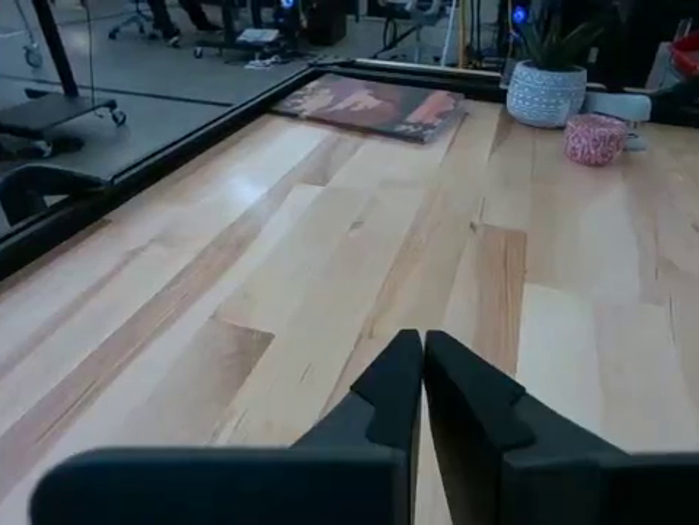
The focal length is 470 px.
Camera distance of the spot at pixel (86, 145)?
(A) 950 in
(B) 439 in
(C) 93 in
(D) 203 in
C
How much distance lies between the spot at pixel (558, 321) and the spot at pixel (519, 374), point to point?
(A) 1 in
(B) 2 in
B
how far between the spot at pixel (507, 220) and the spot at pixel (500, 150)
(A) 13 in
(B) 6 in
B
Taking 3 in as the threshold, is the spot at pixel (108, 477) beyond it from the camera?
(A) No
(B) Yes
A
